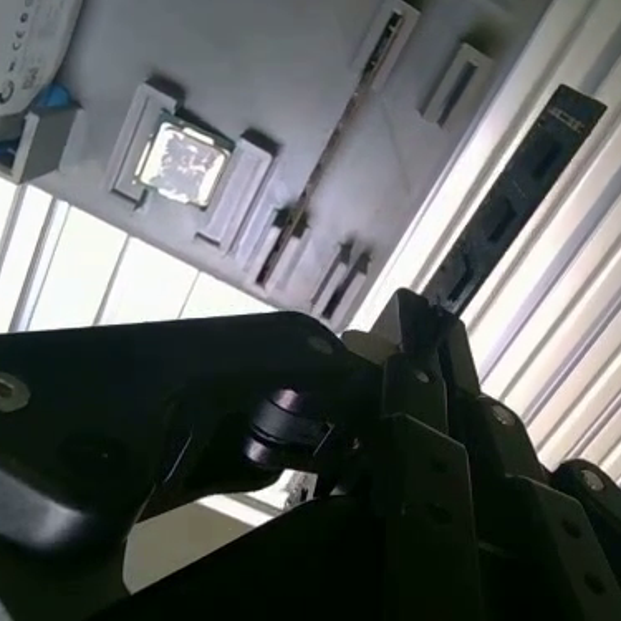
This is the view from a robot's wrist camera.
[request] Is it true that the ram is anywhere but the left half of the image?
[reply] Yes.
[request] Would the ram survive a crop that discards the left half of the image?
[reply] Yes.
